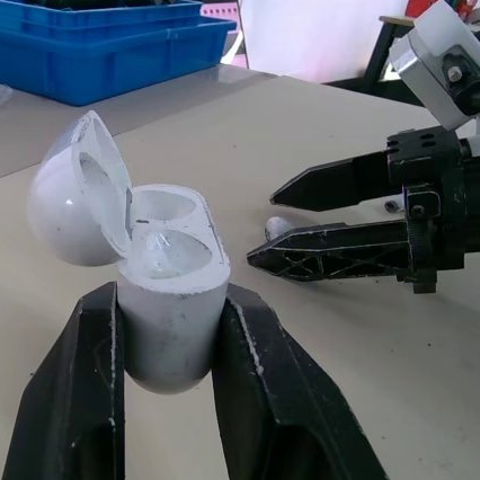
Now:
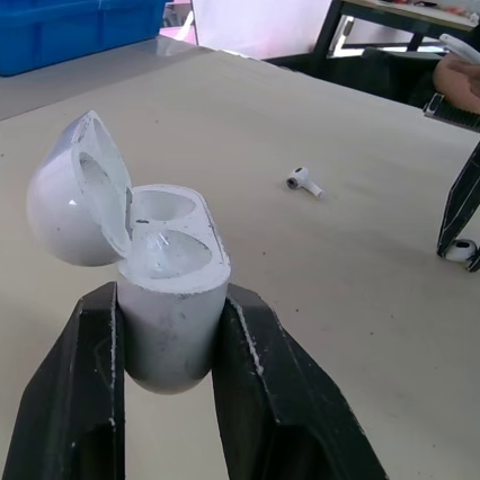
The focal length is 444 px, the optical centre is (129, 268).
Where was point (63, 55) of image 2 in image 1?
[132, 85]
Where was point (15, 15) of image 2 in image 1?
[92, 46]
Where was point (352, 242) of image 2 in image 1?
[469, 271]
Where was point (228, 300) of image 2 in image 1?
on the gripper
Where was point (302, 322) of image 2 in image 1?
[437, 359]
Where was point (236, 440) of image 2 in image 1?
on the gripper
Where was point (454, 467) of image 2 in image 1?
out of view
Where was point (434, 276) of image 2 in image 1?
out of view
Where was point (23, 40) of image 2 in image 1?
[97, 70]
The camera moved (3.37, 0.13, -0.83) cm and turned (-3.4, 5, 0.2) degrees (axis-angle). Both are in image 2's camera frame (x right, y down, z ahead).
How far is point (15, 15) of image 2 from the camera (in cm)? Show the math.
In image 1: (92, 46)
Lens distortion: small
With the camera's turn undone = (92, 46) rotated by (3.4, -5, -0.2) degrees = (50, 9)
Parallax in x = 50 - 15 = 35 px
Pixels from centre = 50 - 129 = -79 px
Depth = (focal length * move right - pixels from centre * move ahead) / parallax = (444 * 3.37 - (-79) * (-0.83)) / 35 = (1496.28 - 65.57) / 35 = 1430.71 / 35 = 40.9 cm
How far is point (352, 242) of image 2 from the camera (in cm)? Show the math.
In image 1: (469, 271)
Lens distortion: too large to triangulate
Depth by eye: about 27.4 cm
